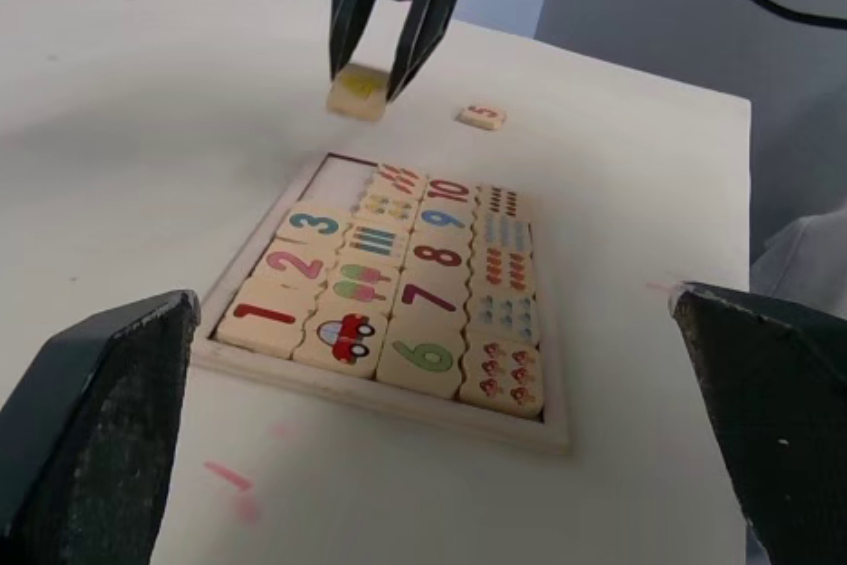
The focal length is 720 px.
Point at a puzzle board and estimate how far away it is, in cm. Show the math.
Location: (380, 292)
Edge pixels: (241, 251), (554, 326)
Apparent size = sqrt((554 - 241)^2 + (326 - 251)^2) = 322 px
Actual size ≈ 13.5 cm
Depth = focal length * actual size / apparent size = 720 * 13.5 / 322 = 30.2 cm
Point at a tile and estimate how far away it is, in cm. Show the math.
Location: (265, 319)
Edge pixels: (231, 307), (302, 327)
Apparent size = sqrt((302 - 231)^2 + (327 - 307)^2) = 74 px
Actual size ≈ 2.8 cm
Depth = focal length * actual size / apparent size = 720 * 2.8 / 74 = 27.2 cm
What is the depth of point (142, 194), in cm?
34.0
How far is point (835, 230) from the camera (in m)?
0.804
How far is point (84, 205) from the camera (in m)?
0.322
